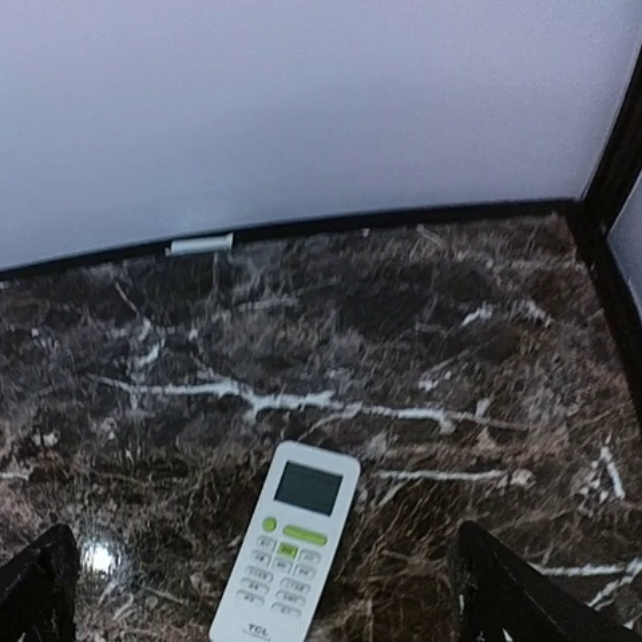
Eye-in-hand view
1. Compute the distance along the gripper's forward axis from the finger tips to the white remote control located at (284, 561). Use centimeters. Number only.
9.9
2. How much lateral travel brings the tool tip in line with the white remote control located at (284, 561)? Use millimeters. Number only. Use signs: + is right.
12
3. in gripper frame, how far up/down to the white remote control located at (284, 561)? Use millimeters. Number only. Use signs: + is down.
146
